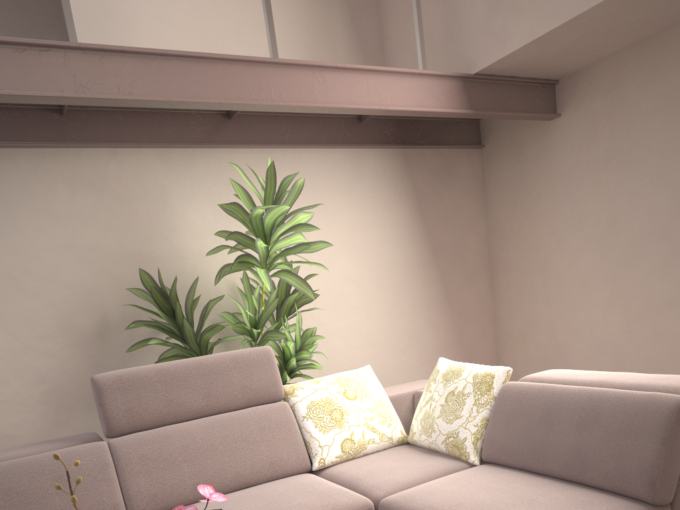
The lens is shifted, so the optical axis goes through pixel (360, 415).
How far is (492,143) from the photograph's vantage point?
425 centimetres

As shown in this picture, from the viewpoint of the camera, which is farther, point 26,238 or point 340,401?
point 26,238

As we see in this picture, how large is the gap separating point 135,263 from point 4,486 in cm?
155

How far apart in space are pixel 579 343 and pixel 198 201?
254 centimetres

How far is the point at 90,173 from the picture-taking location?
10.2 ft

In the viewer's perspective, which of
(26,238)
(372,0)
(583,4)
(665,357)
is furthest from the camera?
(372,0)

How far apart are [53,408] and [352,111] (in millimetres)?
2172

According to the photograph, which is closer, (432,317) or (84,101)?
(84,101)

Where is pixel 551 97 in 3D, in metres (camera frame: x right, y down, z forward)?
(1.18, -1.96, 3.71)

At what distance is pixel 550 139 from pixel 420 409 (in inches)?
87.3

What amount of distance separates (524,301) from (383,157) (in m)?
1.40

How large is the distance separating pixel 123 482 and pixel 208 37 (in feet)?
8.67

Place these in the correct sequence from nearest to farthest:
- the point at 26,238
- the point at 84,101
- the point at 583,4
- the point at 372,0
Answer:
the point at 84,101 < the point at 583,4 < the point at 26,238 < the point at 372,0

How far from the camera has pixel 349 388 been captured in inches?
112

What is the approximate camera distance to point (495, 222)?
439cm

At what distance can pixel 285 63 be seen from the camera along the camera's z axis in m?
2.82

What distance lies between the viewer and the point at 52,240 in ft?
10.0

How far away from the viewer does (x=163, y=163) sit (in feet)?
10.8

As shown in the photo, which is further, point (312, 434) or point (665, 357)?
point (665, 357)

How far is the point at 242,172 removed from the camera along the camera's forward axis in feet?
9.56

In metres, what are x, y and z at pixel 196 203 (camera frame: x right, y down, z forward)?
(-0.92, -1.20, 3.39)

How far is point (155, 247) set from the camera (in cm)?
330

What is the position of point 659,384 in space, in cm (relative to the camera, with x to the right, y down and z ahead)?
(101, -10, 202)
